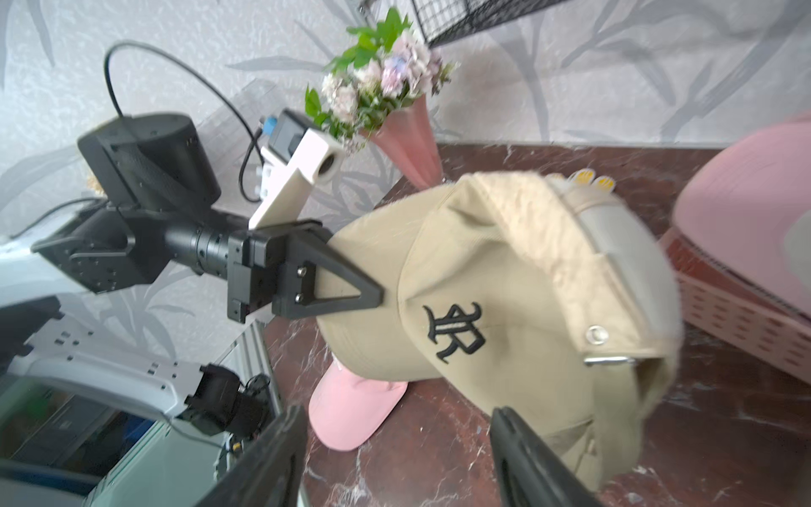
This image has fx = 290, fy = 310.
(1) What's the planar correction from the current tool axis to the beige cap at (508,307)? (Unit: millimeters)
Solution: Aligning the claw with the beige cap at (508,307) in the gripper's own frame takes 73 mm to the right and 25 mm down.
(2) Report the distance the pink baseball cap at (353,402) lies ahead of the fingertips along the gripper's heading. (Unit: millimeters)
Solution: Estimated 225 mm.
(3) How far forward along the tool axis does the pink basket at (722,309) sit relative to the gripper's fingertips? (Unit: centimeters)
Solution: Approx. 13.7 cm.
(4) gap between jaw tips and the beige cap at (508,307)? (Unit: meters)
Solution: Approximately 0.120 m.
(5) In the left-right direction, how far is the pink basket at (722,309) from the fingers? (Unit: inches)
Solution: Roughly 10.9 in to the right.
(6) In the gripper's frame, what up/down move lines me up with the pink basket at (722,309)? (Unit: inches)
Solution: The up/down offset of the pink basket at (722,309) from the tool axis, in the tool frame, is 2.3 in down.
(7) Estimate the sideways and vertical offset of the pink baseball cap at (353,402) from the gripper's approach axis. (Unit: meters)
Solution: Go 0.066 m to the left and 0.284 m down.
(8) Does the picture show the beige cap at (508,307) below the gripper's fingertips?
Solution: No.
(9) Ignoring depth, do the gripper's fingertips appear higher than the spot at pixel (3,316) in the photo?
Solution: No.
